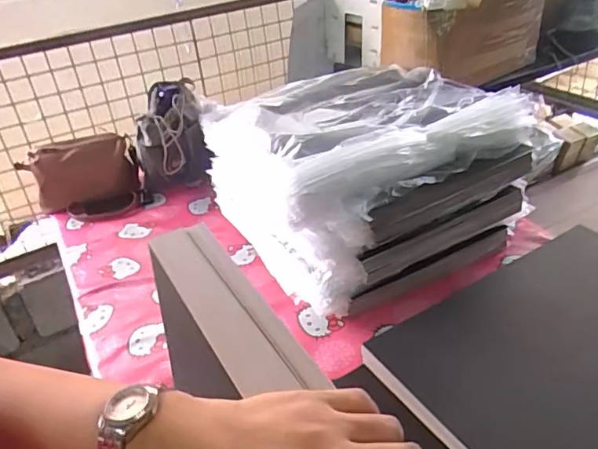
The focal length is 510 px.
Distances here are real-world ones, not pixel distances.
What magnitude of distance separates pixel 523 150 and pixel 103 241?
0.919m

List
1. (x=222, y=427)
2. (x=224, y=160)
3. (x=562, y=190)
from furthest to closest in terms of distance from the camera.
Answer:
1. (x=562, y=190)
2. (x=224, y=160)
3. (x=222, y=427)

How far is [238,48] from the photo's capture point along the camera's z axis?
1.486 m

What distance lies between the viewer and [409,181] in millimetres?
851

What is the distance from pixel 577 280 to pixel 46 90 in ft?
4.072

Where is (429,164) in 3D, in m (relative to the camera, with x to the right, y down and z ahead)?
(0.225, -0.104, 0.885)

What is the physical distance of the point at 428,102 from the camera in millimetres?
1057

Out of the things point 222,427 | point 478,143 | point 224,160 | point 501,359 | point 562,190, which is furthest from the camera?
point 562,190

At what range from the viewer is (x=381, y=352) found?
2.503 feet

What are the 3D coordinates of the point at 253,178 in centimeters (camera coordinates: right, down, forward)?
(-8.8, -9.0, 100.5)

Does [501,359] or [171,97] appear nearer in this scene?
[501,359]

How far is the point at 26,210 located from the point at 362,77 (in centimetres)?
92.6

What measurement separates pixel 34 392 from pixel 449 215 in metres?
0.752

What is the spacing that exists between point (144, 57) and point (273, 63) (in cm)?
40.3

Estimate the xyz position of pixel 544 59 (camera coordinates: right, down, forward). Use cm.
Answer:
(70.8, -47.7, 148.0)

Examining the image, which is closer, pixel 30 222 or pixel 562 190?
pixel 30 222

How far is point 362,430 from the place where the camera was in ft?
0.927

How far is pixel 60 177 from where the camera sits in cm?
132.2

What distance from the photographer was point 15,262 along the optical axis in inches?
55.15

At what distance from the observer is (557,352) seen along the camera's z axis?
76.7 centimetres

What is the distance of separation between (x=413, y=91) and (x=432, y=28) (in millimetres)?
256

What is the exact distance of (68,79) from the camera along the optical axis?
1291 millimetres

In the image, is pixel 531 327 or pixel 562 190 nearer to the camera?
pixel 531 327
